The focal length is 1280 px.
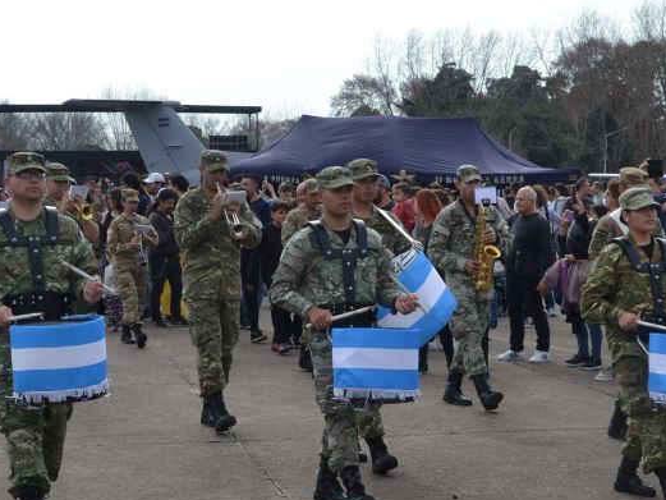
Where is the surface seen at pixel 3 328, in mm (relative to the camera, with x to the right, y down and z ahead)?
(-1618, 383, 6337)

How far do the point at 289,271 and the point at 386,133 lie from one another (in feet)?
71.5

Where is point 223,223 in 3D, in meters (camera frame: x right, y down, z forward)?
(-0.86, -0.21, 10.07)

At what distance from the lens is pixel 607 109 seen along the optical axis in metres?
68.4

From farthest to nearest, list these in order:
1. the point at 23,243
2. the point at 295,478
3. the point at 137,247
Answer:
the point at 137,247
the point at 295,478
the point at 23,243

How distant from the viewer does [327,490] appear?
732cm

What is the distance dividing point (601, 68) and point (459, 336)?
59986mm

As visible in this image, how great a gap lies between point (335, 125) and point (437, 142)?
2525 millimetres

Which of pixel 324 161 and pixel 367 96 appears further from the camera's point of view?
pixel 367 96

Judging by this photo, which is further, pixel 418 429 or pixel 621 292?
pixel 418 429

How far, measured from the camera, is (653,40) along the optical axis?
6576cm

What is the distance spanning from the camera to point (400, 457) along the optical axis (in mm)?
8748

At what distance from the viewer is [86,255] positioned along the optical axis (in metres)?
6.87

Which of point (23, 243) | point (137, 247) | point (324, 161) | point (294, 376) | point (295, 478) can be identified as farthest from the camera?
point (324, 161)

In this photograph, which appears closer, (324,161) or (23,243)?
(23,243)

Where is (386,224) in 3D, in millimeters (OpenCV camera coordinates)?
(397, -189, 9412)

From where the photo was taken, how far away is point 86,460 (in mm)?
8668

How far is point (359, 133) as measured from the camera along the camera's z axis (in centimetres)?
2929

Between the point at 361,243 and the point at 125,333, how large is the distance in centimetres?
968

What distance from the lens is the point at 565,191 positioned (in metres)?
27.8

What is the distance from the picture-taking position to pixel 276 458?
344 inches

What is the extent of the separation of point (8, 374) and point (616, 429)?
4.68 m

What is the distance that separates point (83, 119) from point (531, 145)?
2430 cm
